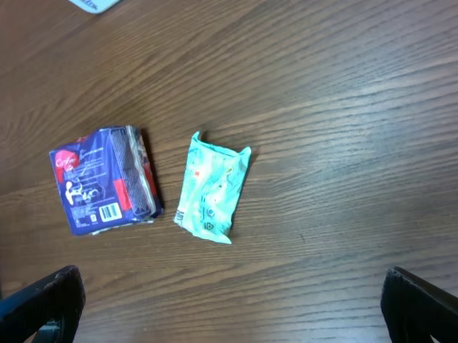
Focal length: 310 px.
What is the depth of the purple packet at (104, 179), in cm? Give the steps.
Real size: about 11.6 cm
Edge pixels: (92, 134), (117, 226)
Size in pixels = sqrt((117 - 92)^2 + (226 - 134)^2) = 95 px
Distance from the camera = focal length * real size / size in pixels = 310 * 11.6 / 95 = 37.9 cm
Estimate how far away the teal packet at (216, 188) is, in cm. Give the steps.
Real size: about 6.6 cm
Edge pixels: (183, 181), (239, 194)
Size in pixels = sqrt((239 - 183)^2 + (194 - 181)^2) = 57 px
Distance from the camera = focal length * real size / size in pixels = 310 * 6.6 / 57 = 35.9 cm
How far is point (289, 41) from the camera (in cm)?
32.9
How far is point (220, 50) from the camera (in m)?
0.364
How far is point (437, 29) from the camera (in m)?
0.272
